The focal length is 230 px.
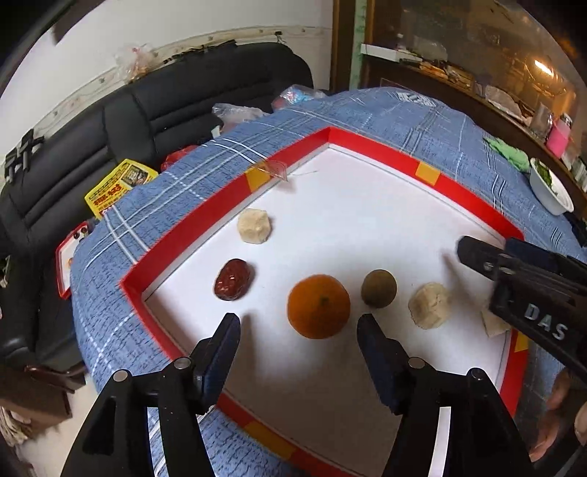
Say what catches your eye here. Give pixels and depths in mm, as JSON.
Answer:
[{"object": "orange", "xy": [318, 306], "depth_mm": 103}]

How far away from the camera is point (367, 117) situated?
290mm

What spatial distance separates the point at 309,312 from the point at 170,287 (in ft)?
0.321

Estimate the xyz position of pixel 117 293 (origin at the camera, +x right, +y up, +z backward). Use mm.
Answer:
(-129, -24, -125)

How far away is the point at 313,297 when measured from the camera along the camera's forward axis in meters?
0.104

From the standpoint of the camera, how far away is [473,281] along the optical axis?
0.143 meters

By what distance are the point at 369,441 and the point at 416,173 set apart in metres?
0.236

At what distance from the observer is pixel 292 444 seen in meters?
0.087

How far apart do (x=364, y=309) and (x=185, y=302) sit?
11.4cm

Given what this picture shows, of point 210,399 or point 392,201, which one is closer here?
point 210,399

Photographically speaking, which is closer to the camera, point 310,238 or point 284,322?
point 284,322

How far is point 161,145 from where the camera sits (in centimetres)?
71.4

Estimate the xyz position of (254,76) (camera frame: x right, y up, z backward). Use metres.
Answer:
(-0.189, 0.868, -0.789)

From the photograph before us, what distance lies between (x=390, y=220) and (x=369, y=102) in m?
0.341

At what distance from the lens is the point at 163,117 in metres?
0.672

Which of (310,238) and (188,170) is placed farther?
(188,170)

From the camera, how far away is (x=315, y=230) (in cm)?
16.6

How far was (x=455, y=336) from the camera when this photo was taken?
12.0cm
